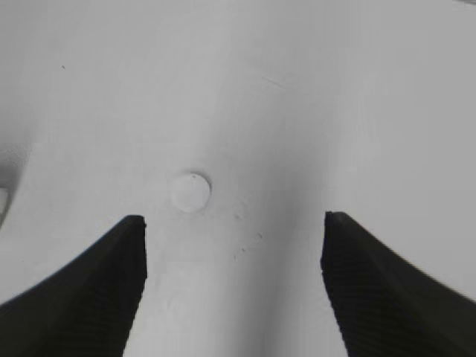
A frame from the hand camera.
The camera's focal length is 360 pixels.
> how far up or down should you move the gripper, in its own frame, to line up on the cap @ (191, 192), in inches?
down: 4.0 inches
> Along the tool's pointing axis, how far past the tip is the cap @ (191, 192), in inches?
8.6 inches
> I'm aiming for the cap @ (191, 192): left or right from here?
left
